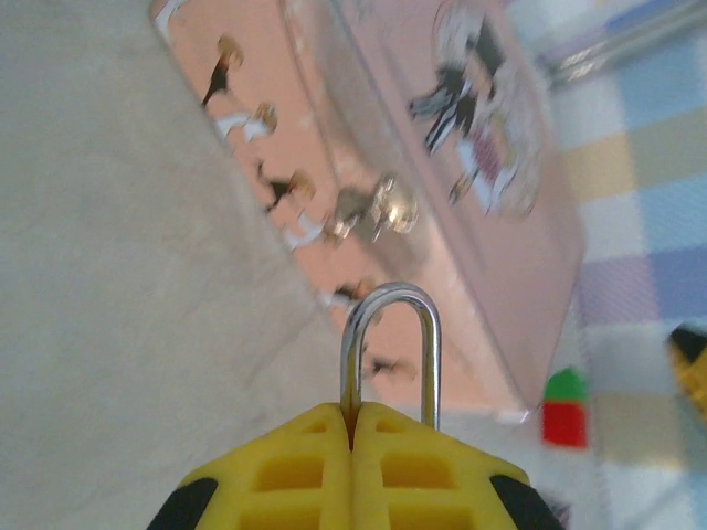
### Which one is deeper in the image, the small padlock at pixel column 433, row 370 or the point at column 20, row 284? Reply in plain English.
Checking the point at column 20, row 284 against the small padlock at pixel column 433, row 370, the farther from the camera turns out to be the point at column 20, row 284.

### Which lies at a shorter distance from the camera: the point at column 80, row 120 or the point at column 209, row 106? Reply in plain English.
Of the point at column 80, row 120 and the point at column 209, row 106, the one in front from the camera's view is the point at column 80, row 120.

### Tell me which of the point at column 654, row 197 and the point at column 138, row 44 is more distant from the lens. Reply in plain English.
Between the point at column 654, row 197 and the point at column 138, row 44, the object deeper in the scene is the point at column 654, row 197.

